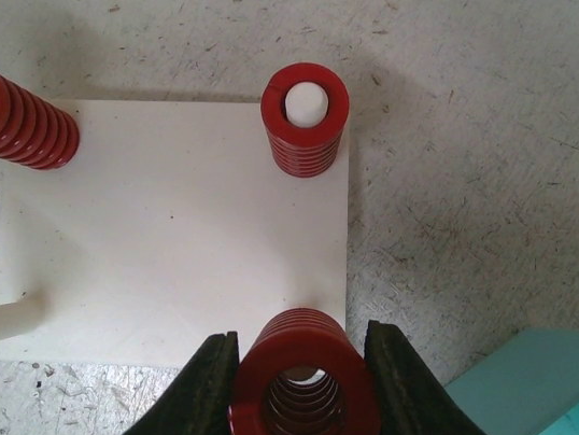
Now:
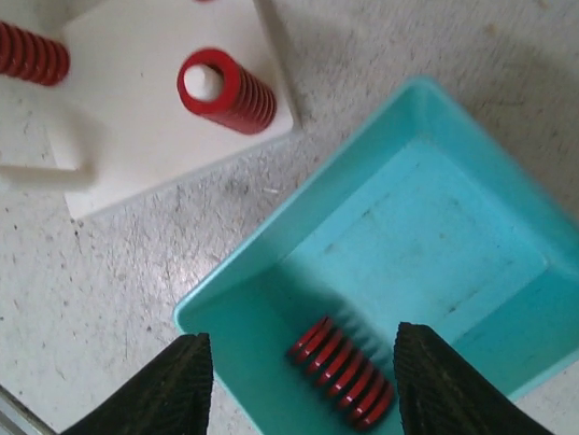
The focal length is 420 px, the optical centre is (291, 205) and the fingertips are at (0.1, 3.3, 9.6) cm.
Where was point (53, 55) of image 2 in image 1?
[64, 136]
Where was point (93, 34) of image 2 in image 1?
[125, 127]
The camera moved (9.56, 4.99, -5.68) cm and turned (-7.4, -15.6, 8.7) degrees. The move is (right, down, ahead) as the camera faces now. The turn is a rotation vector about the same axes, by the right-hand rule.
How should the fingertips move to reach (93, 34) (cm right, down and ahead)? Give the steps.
In image 1: (125, 127)
Lens distortion: small
Corrected for the turn = (125, 127) rotated by (7.4, 15.6, -8.7) degrees = (231, 94)
Parallax in x = 231 - 93 = 138 px
Pixels from centre = 231 - 291 = -60 px
Depth = (focal length * move right - pixels from centre * move ahead) / parallax = (420 * 9.56 - (-60) * (-5.68)) / 138 = (4015.2 - 340.8) / 138 = 3674.4 / 138 = 26.6 cm
Right of the camera: about -12.8 cm
Down from the camera: about -10.9 cm
From the fingertips = (right, down, depth) - fingertips = (-12.8, -10.9, 26.6) - (0.1, 3.3, 9.6) = (-12.9, -14.2, 17.0) cm
Between the fingers? no
